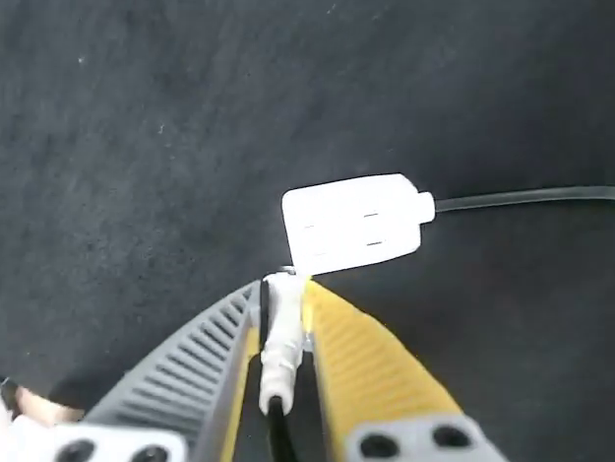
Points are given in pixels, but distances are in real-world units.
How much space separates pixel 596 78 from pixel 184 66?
0.502 feet

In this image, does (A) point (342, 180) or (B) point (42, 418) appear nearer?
(A) point (342, 180)

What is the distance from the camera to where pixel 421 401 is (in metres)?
0.086

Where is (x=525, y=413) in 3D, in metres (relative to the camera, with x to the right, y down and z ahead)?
(0.114, 0.095, 0.238)

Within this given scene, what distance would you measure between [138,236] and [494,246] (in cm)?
15.2

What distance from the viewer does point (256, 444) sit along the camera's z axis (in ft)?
0.776

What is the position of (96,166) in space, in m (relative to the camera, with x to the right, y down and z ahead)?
(-0.081, -0.025, 0.171)

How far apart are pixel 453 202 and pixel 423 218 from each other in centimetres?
2.0

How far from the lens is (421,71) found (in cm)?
16.5

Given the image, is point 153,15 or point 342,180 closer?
point 153,15

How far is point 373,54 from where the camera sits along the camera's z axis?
0.161 metres

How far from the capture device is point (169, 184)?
0.577 ft

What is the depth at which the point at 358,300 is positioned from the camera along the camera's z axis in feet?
0.669

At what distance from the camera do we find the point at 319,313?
0.123 meters

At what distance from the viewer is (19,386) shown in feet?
0.701

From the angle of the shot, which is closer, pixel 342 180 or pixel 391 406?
pixel 391 406

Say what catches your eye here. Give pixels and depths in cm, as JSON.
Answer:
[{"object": "outlet socket", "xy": [355, 224], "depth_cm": 17.2}, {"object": "small plug", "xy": [280, 340], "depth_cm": 12.4}]
